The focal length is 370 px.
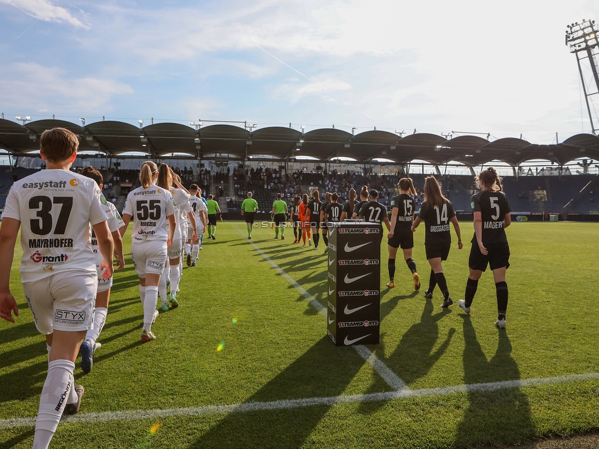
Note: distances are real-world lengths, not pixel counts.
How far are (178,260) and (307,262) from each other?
15.9 ft

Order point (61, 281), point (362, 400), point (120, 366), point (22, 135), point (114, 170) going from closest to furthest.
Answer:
point (61, 281), point (362, 400), point (120, 366), point (22, 135), point (114, 170)

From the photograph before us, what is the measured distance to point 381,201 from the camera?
4351 cm

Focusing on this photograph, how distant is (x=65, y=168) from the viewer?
2549 mm

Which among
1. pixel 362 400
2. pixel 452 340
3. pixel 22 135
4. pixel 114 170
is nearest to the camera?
pixel 362 400

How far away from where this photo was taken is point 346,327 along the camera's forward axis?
426 centimetres

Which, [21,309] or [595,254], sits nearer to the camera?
[21,309]

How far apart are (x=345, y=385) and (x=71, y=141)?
289 centimetres

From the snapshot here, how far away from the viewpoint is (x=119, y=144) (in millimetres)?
39815

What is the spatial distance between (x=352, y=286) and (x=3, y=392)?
336 centimetres

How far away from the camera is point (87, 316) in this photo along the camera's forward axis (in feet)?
8.04

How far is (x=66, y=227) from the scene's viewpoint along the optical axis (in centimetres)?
242

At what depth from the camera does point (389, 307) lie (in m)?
5.97

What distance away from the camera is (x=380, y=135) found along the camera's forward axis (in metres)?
38.7

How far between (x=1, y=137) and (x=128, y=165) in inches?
470

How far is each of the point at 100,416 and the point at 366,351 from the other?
2.60 m

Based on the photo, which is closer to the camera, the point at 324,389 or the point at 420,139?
the point at 324,389

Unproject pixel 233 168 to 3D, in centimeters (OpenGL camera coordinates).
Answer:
(-802, 680, -4571)

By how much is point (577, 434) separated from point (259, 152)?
43365 mm

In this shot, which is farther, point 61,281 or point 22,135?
point 22,135

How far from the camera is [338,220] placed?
40.6 feet

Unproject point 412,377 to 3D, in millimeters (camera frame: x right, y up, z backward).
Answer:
(1050, -1418, -3478)

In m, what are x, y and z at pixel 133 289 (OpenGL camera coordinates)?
(-3.18, -1.25, -7.17)
